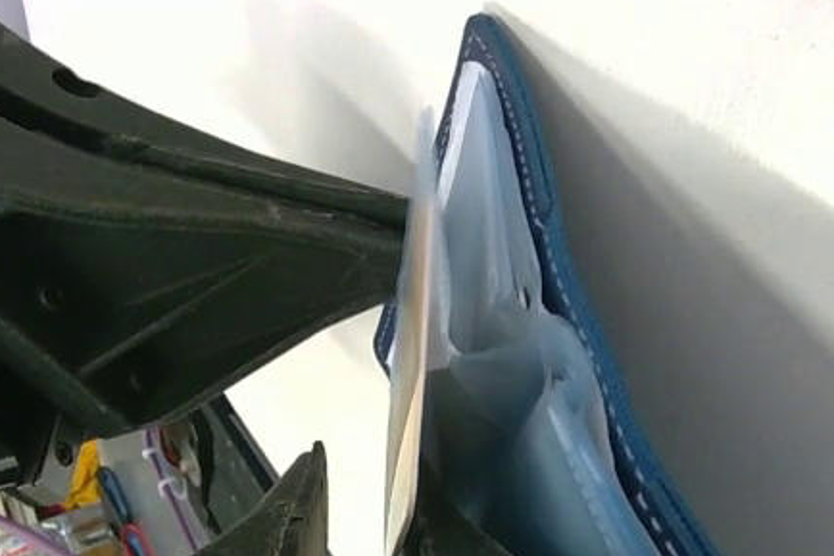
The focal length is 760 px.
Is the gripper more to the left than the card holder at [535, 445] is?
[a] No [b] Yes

[b]

